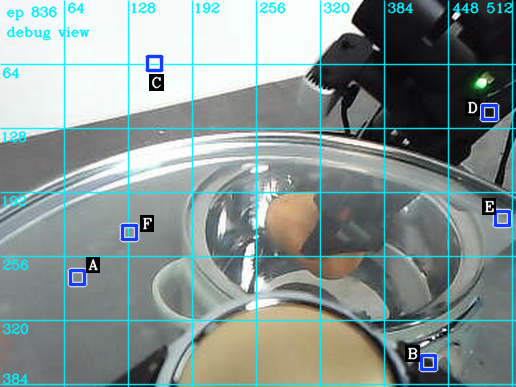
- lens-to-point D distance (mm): 372
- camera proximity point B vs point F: point B
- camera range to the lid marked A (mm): 187
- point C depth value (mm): 859
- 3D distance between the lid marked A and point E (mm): 128
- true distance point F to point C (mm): 694
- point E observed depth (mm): 189
